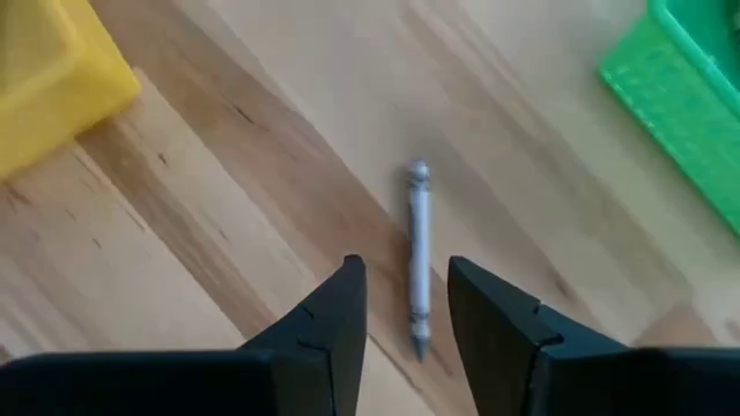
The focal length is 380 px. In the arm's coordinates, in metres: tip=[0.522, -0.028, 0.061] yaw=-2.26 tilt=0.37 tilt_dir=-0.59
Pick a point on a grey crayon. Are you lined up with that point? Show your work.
Grey crayon: pixel (417, 257)
Where the gripper would land: (406, 248)
Gap right in the image ≈ 0.005 m
Gap up in the image ≈ -0.003 m
Image right, in the arm's axes = (cos(yaw), sin(yaw)) = (cos(-2.26), sin(-2.26)) = (-0.636, -0.772)
Image up, in the arm's axes = (-sin(yaw), cos(yaw)) = (0.772, -0.636)
Move = gap right × image right + gap up × image up = 0.005 × (-0.636, -0.772) + (-0.003) × (0.772, -0.636) = (-0.005, -0.002) m
Target = tip + move = (0.522, -0.028) + (-0.005, -0.002) = (0.517, -0.030) m
Length of the move = √((-0.005)² + (-0.002)²) = 0.005 m
Lined up (within 0.02 m)? 0.005 < 0.02, so yes
